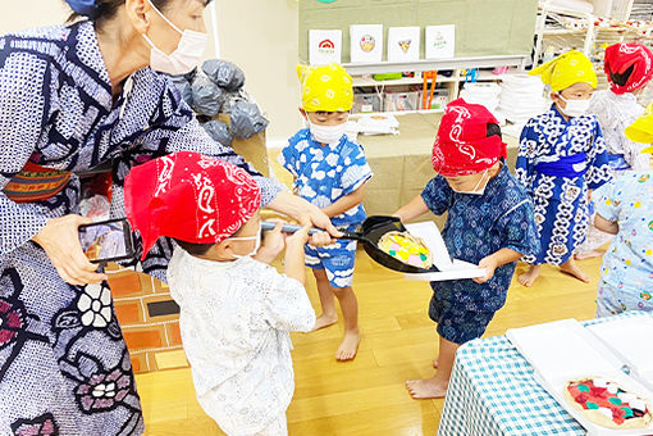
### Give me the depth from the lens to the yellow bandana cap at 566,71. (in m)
I'd say 1.965m.

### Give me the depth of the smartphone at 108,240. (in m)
I'd say 1.088m.

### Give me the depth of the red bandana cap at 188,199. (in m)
I'd say 1.051m.

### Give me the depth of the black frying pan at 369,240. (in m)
I'd say 1.438m.

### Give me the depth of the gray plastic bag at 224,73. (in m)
I'd say 1.965m.

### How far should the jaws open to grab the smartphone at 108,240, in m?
Maybe 0.077m.

